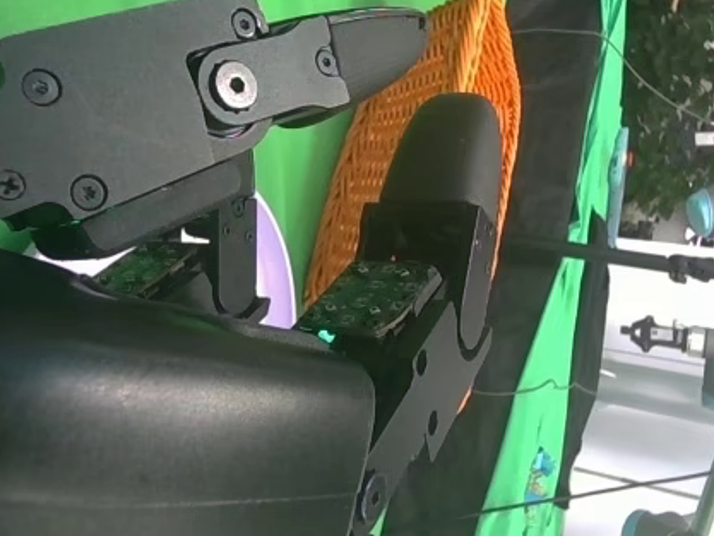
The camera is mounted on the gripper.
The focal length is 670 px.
**Question:** Judge whether the surface at x=660, y=40 lies more than 2m away from the camera.
**Answer:** yes

**Question:** Which object lies further away from the lens, the surface at x=499, y=494 or the surface at x=639, y=7? Tell me briefly.
**Answer:** The surface at x=639, y=7 is the farther one.

**Question:** How far back from the lens is the surface at x=682, y=440 (metres)? A rough figure will do. Tell me briefly.
**Answer:** Its depth is about 2.0m.

**Question:** Say the depth of the surface at x=601, y=427. (in metres) A rough figure will do. Tell me briefly.
**Answer:** About 2.0m.

**Question:** Tell me the distance from the viewpoint to the surface at x=673, y=494. (in metres) A rough figure will do. Tell me briefly.
**Answer:** It's roughly 1.9m from the lens.

